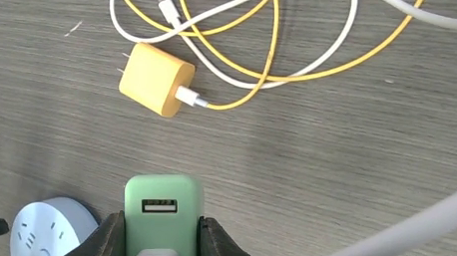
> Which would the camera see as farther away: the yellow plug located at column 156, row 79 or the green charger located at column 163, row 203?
the yellow plug
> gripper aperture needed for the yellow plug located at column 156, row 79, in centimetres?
3.9cm
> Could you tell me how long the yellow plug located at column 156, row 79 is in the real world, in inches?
2.4in
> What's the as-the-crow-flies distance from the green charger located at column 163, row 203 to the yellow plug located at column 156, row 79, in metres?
0.171m
